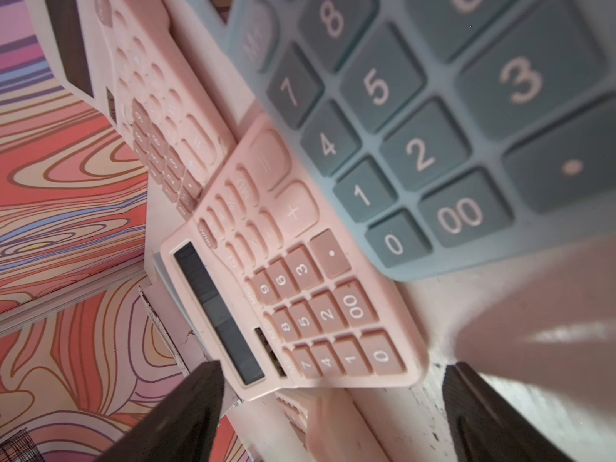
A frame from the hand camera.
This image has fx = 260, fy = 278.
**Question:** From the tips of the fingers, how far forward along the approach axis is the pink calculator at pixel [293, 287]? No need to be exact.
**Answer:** 38 millimeters

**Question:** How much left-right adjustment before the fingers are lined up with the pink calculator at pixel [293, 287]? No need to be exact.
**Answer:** 23 millimeters left

